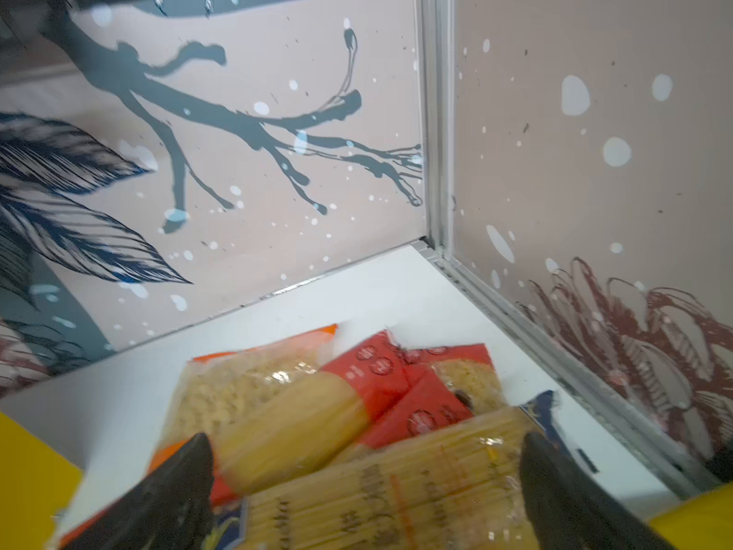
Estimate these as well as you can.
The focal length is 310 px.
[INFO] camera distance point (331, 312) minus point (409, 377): 17.9 centimeters
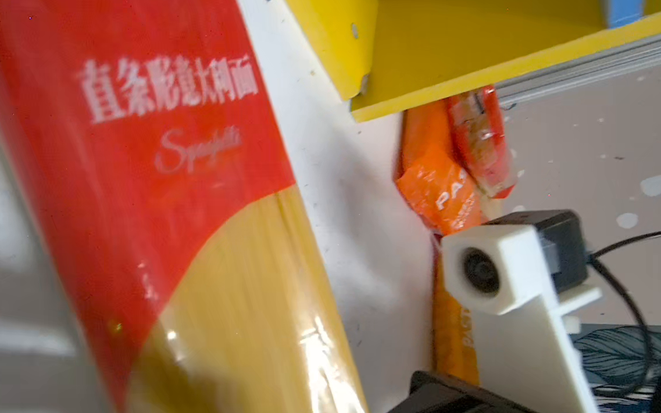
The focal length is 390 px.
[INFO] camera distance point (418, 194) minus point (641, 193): -36.1 centimeters
